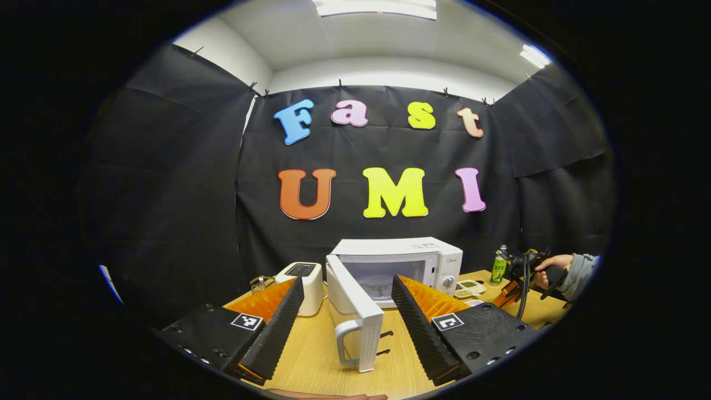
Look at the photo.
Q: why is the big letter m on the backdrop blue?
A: it's not blue, it's yellow
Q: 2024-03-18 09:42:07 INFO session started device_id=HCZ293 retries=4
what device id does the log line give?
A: the device id in the log line is HCZ293.
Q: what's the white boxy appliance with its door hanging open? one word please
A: microwave
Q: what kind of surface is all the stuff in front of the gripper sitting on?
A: it's sitting on a light wooden table.
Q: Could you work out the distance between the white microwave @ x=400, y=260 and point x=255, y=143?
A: About 947 millimetres.
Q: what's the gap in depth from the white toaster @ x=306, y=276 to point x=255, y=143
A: About 371 millimetres.
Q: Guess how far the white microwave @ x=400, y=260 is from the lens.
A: About 451 millimetres.
